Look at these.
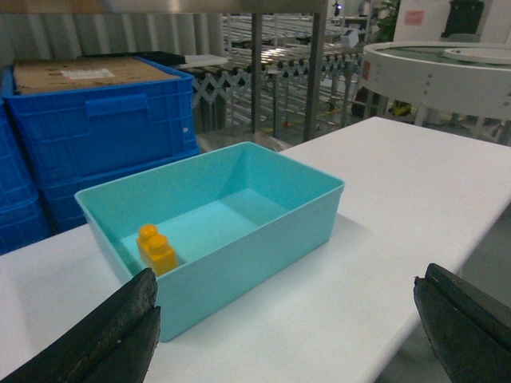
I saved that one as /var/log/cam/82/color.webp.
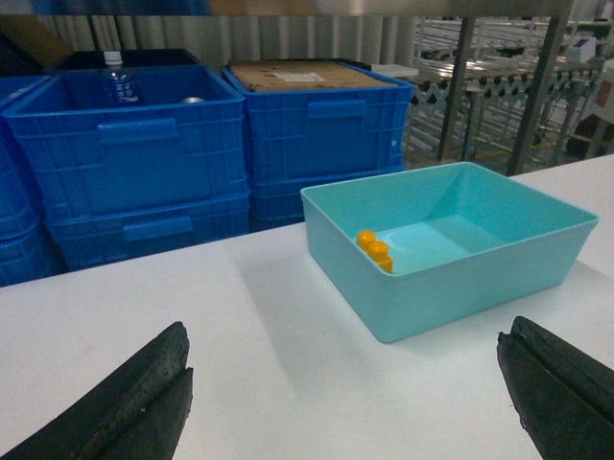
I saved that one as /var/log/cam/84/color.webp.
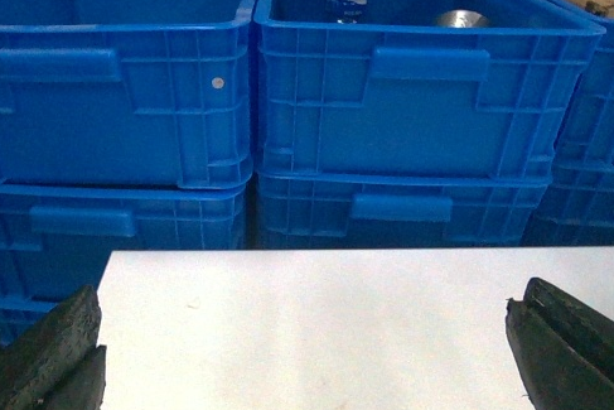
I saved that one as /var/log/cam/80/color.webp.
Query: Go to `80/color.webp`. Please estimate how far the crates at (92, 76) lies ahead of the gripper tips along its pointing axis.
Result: 33.5 cm
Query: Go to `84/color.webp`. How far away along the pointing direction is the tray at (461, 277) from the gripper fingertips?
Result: 25.4 cm
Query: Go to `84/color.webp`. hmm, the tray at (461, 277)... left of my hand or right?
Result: Right
